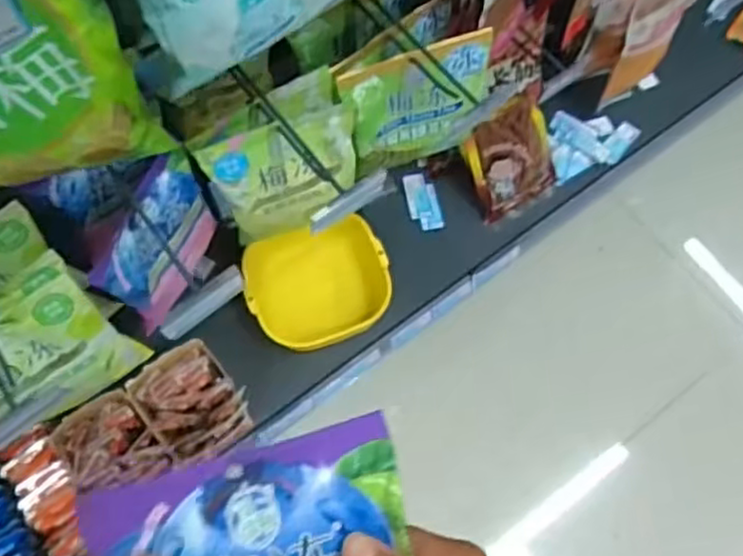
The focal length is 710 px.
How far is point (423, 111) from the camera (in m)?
0.800
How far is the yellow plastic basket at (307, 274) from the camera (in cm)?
112.2
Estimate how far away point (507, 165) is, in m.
1.160
